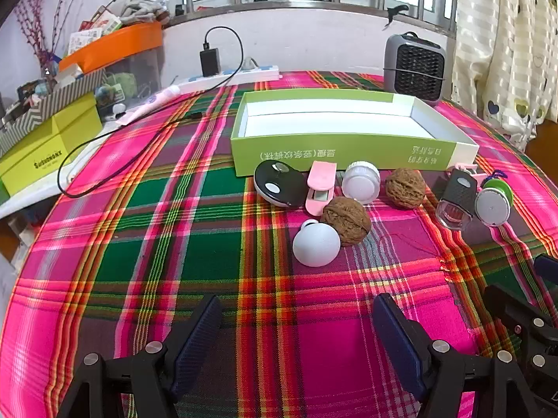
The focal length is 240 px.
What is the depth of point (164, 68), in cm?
51.2
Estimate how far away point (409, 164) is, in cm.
20.0
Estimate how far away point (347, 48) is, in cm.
54.1
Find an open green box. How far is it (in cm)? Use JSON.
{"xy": [349, 152], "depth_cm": 18.4}
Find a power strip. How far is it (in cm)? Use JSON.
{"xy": [238, 78], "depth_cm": 42.8}
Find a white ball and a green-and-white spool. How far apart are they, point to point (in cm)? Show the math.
White ball: at (316, 244), depth: about 12.3 cm
Green-and-white spool: at (494, 203), depth: about 14.6 cm
Difference in the image plane: about 15.2 cm
Depth difference = 14.6 - 12.3 = 2.3 cm
Total distance = sqrt(difference in the image plane^2 + depth difference^2) = sqrt(15.2^2 + 2.3^2) = 15.4 cm
